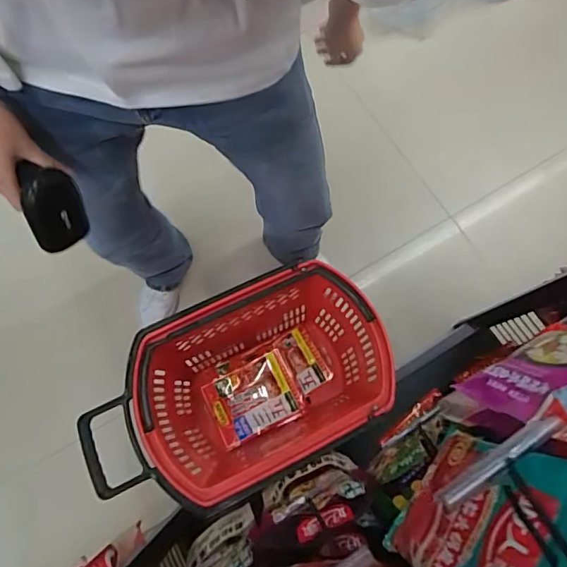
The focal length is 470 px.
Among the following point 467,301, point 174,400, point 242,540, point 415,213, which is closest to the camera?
point 242,540

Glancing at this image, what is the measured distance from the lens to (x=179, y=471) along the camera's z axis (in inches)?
33.42

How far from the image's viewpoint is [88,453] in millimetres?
851

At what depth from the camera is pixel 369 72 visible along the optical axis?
1560mm

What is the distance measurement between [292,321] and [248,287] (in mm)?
273

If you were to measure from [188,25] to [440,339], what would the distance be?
43.99 inches

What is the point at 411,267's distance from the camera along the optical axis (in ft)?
4.72

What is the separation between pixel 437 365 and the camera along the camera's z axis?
1.29 m

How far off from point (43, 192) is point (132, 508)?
0.97m

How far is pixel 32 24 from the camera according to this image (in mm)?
386

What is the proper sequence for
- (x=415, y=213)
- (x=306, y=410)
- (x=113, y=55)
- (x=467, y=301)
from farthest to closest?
1. (x=415, y=213)
2. (x=467, y=301)
3. (x=306, y=410)
4. (x=113, y=55)

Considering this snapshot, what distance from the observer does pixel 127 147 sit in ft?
2.06

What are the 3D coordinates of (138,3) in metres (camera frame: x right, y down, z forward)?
(-0.121, -0.235, 0.369)

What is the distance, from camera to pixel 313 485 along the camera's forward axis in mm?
782

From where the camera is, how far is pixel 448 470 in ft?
1.78

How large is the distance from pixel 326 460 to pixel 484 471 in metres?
0.52

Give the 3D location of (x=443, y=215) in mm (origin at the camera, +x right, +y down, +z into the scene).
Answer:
(489, -211, 1403)

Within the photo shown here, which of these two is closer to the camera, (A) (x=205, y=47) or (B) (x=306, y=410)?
(A) (x=205, y=47)

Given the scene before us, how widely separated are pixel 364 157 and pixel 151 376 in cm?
104.9

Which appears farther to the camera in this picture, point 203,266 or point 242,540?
point 203,266

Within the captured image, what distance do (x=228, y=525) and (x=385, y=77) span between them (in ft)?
4.72

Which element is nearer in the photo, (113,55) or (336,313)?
(113,55)

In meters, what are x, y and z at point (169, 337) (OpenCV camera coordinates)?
(-0.215, 0.098, 0.905)
